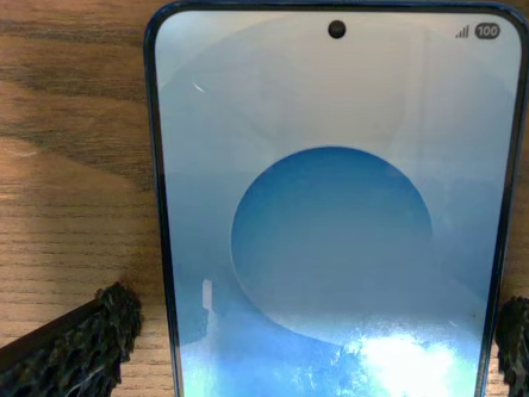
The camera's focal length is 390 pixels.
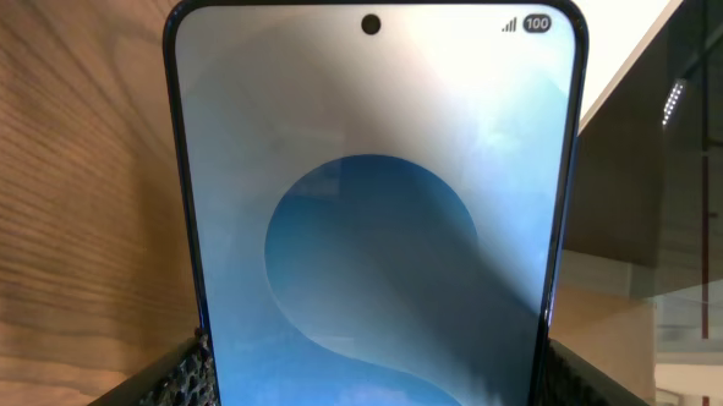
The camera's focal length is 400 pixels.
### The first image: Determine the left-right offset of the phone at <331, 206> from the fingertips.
It comes to 0.4 centimeters to the right.

